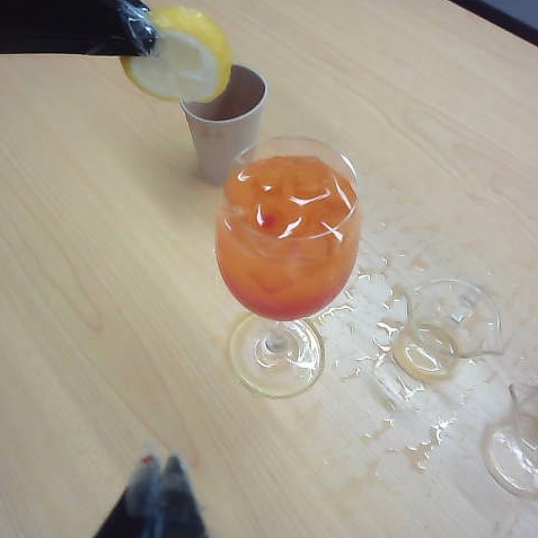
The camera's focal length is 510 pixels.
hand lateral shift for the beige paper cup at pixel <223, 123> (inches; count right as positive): +0.4
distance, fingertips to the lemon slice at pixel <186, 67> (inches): 6.2
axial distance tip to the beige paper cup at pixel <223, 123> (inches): 14.3
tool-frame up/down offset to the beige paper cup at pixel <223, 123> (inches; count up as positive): -1.6
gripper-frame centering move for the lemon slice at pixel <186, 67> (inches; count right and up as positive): (-0.2, +1.7)
